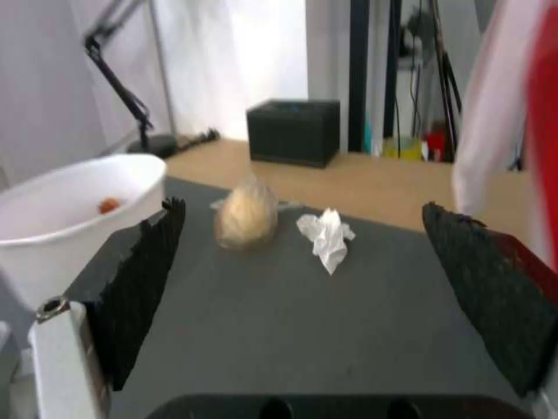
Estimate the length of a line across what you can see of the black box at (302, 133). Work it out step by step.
Physical span ~ 22.7 cm
Edge pixels: (248, 132), (339, 134)
Span in the image = sqrt((339 - 248)**2 + (134 - 132)**2) = 91 px
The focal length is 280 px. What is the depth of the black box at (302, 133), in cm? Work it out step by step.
Depth = focal length * physical span / span in the image = 280 * 22.7 / 91 = 69.8 cm
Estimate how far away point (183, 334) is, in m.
0.311
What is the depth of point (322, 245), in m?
0.378
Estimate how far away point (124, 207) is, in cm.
32.8
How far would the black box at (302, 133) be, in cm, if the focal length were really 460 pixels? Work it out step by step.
Depth = focal length * physical span / span in the image = 460 * 22.7 / 91 = 114.7 cm
